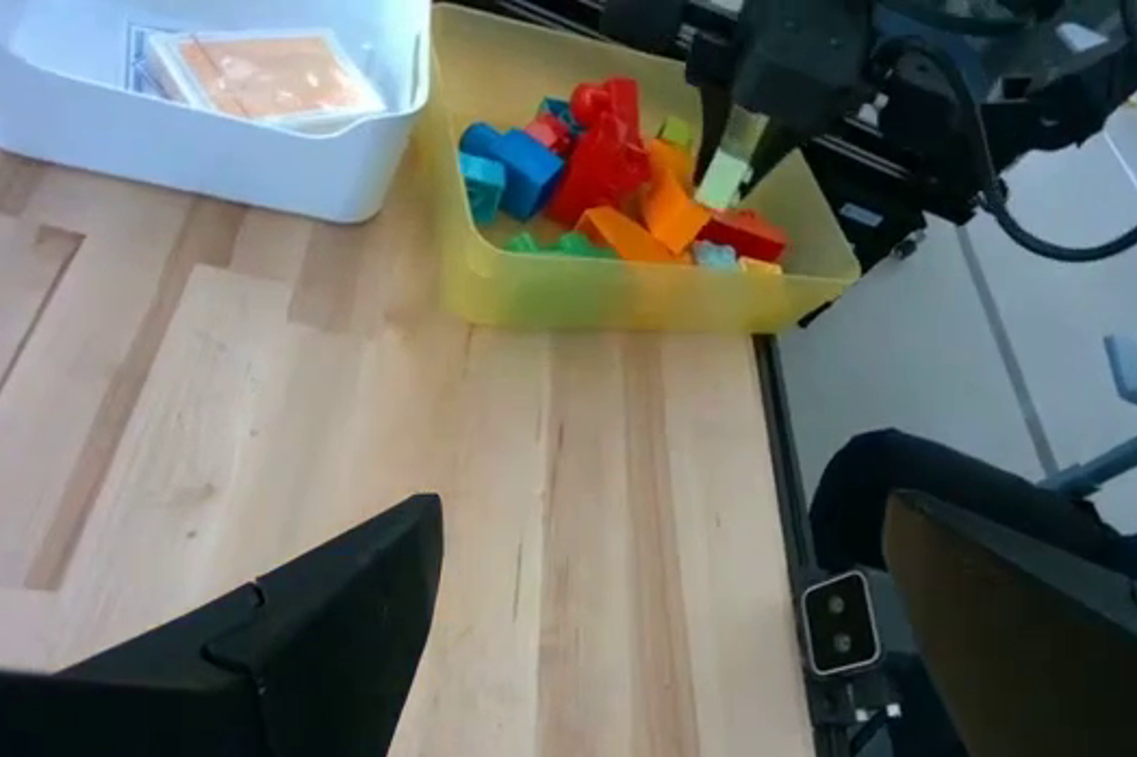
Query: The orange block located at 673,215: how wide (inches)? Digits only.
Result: 1.7
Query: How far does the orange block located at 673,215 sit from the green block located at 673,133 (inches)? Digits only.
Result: 4.1
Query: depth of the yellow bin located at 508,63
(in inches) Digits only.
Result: 17.6
